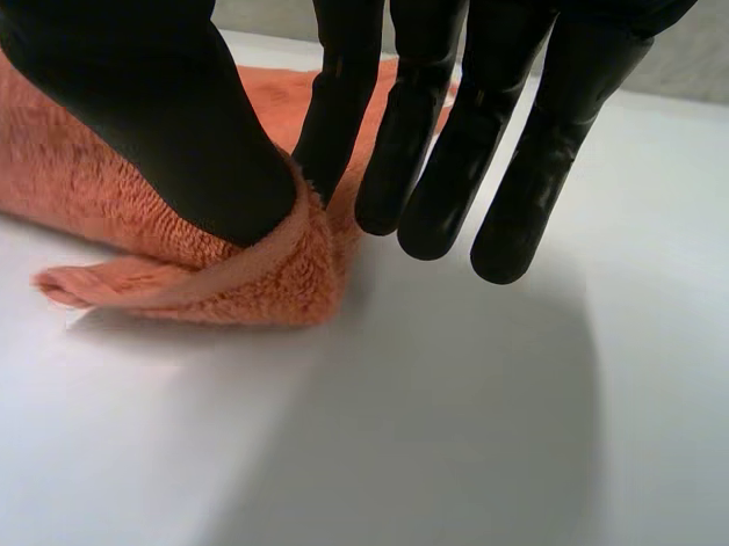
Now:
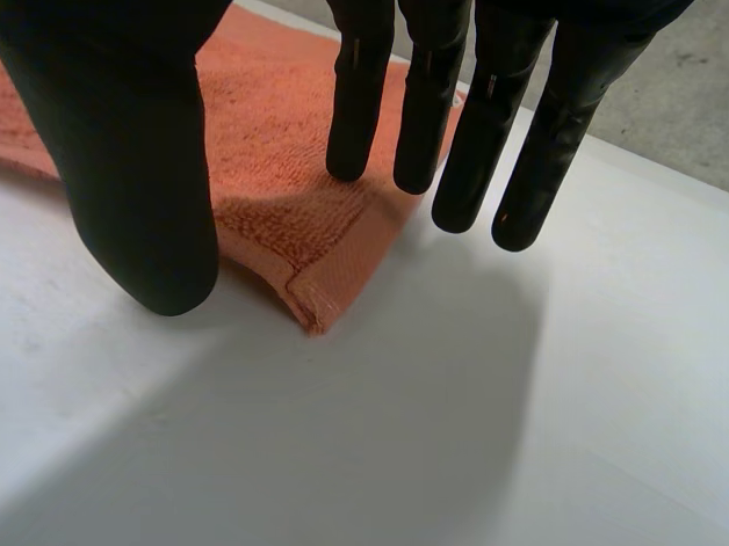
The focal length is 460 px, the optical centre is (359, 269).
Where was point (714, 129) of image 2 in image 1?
[664, 49]
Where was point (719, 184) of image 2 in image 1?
[680, 96]
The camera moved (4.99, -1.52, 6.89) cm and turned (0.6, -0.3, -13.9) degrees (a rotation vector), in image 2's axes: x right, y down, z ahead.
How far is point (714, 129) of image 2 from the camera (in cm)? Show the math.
Same point in image 1: (664, 49)
Lens distortion: small
Corrected for the turn = (664, 49) rotated by (-0.6, 0.3, 13.9) degrees = (710, 134)
Parallax in y = 134 - 129 = 5 px, too small to triangulate
Estimated depth ≈ 50.2 cm
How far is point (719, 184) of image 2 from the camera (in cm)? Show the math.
Same point in image 1: (680, 96)
Lens distortion: small
Corrected for the turn = (680, 96) rotated by (-0.6, 0.3, 13.9) degrees = (714, 183)
Parallax in x = 714 - 719 = -5 px, too small to triangulate
Estimated depth ≈ 52.0 cm
